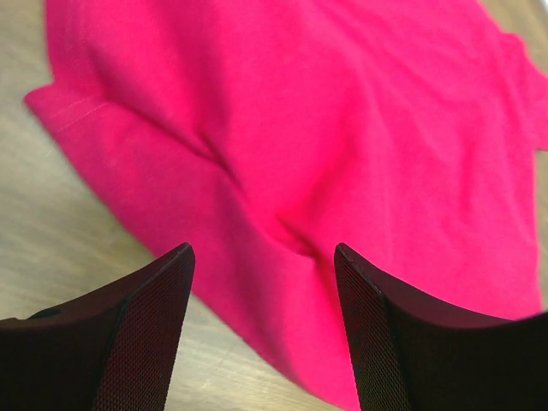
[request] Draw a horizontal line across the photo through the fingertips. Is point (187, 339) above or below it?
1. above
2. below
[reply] 2
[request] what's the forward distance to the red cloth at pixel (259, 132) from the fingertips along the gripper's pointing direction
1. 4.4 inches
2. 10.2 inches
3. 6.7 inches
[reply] 1
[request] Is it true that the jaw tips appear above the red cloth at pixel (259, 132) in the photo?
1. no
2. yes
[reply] 1
